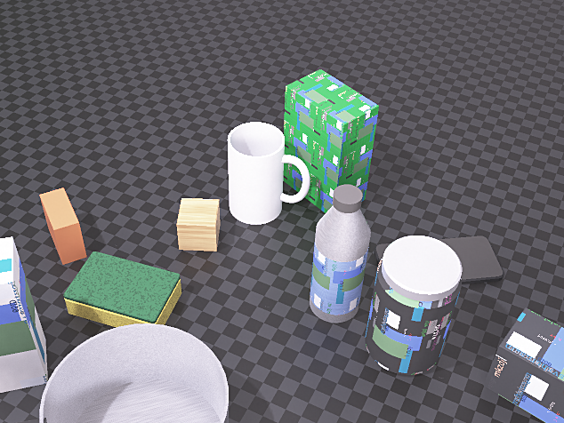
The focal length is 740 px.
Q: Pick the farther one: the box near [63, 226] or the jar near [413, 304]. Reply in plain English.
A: That's the box.
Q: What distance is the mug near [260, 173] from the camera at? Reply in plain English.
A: Roughly 0.914 m from the viewpoint.
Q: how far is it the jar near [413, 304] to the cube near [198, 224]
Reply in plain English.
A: 0.300 m
